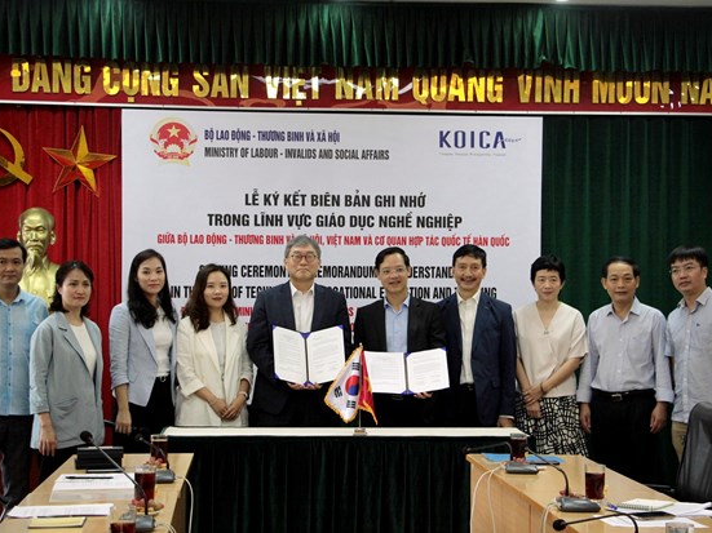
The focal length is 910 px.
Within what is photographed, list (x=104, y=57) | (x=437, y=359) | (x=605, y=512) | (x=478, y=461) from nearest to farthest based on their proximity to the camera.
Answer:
(x=605, y=512), (x=478, y=461), (x=437, y=359), (x=104, y=57)

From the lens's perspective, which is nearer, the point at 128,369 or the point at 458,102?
the point at 128,369

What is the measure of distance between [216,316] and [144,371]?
0.46m

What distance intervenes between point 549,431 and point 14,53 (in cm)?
387

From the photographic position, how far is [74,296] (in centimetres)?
419

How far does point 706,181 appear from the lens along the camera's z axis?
615 centimetres

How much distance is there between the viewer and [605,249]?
610cm

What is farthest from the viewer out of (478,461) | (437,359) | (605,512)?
(437,359)

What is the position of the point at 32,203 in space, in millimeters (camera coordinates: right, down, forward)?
(-2037, -399, 5753)

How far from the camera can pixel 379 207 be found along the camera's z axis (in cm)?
590

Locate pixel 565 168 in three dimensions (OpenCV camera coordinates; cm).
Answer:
(140, -66, 608)

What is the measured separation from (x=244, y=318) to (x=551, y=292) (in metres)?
1.98

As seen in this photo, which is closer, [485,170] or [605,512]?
[605,512]

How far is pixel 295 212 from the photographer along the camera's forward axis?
231 inches

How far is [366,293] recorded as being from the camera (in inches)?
231

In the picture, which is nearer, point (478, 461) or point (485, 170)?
point (478, 461)

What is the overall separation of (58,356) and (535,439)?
2457mm

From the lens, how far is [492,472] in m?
3.48

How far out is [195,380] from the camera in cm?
466

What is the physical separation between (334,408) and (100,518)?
1.83 metres

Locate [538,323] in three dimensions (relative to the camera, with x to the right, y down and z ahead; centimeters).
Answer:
(101, 31, 504)

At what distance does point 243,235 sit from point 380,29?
157cm

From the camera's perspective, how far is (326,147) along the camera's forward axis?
5.89 m
